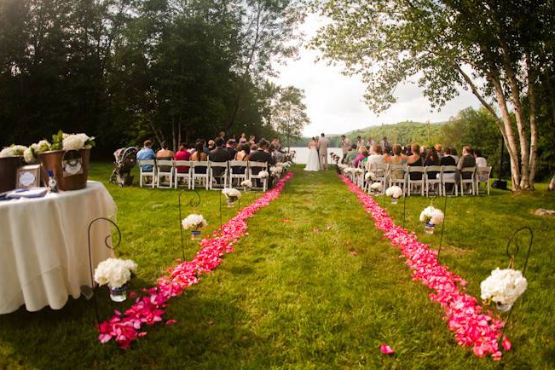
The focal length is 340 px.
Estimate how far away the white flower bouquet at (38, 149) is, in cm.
362.5
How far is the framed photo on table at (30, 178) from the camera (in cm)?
358.6
